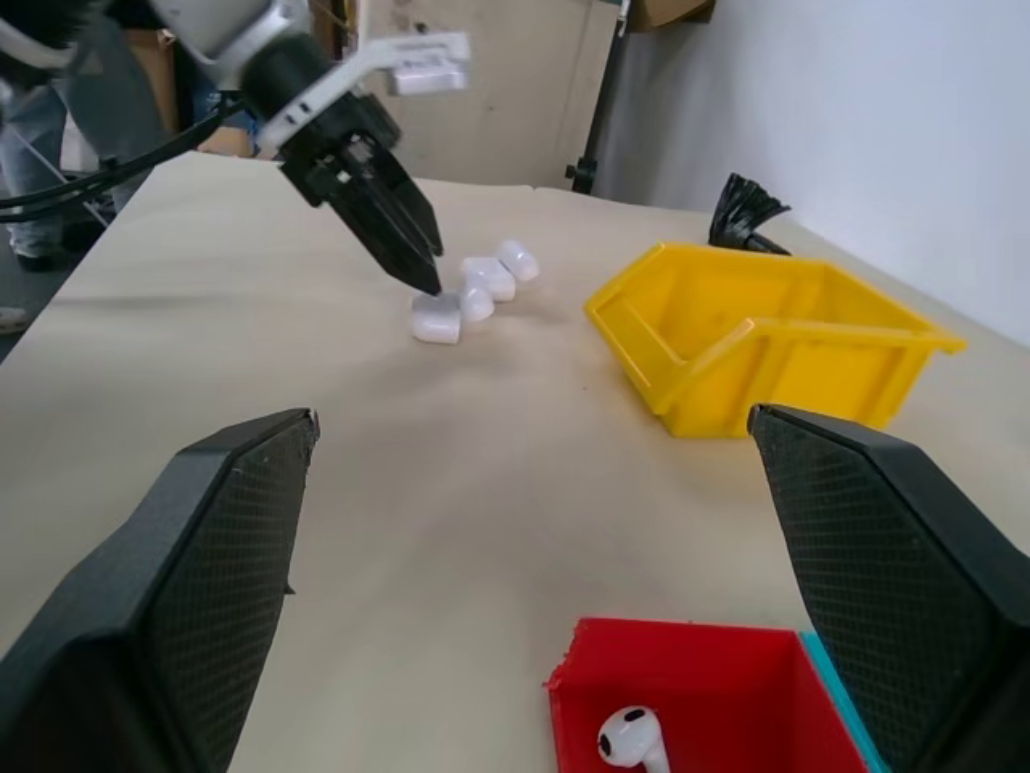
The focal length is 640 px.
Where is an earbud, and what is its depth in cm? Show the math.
Pixel: (631, 741)
Edge pixels: (599, 739), (662, 739)
Size in pixels = 662 − 599 = 63 px
Physical size ≈ 1.8 cm
Depth = focal length × physical size ÷ size in pixels = 640 × 1.8 ÷ 63 = 18.3 cm
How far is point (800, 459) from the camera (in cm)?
8.8
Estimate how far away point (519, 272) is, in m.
0.49
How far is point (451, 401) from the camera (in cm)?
36.0
